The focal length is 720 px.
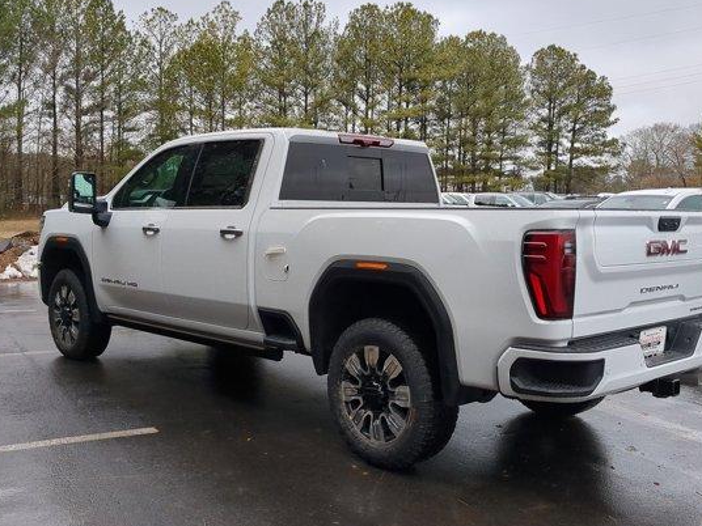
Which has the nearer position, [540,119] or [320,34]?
[320,34]

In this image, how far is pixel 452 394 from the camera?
371cm

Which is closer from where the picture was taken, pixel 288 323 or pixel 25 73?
pixel 288 323

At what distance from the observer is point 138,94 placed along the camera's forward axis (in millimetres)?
43782

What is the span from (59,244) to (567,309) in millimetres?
5009

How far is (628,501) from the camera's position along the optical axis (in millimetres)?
3756

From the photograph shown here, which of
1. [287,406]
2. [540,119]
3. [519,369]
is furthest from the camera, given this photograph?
[540,119]

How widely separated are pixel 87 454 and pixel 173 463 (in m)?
0.58

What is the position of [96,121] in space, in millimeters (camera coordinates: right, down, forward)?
(-15442, -8613, 44017)

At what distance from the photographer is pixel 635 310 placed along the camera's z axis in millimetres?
3722

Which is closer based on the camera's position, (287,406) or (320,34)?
(287,406)

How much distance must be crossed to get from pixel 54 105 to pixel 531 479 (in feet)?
148

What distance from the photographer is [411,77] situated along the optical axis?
4293 cm

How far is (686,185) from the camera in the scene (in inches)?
2342

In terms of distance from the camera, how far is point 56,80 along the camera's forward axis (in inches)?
1686

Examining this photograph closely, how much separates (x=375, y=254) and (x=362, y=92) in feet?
132

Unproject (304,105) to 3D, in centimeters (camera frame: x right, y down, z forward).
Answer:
(-267, -906, 4152)

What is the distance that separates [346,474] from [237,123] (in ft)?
129

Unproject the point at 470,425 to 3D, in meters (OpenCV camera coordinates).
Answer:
(0.84, 1.14, 5.00)

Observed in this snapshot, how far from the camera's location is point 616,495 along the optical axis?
12.6 ft

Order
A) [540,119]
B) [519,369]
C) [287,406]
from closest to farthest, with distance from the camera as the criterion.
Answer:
[519,369] → [287,406] → [540,119]

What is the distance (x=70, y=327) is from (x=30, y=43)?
136 ft

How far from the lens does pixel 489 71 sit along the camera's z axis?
158 feet
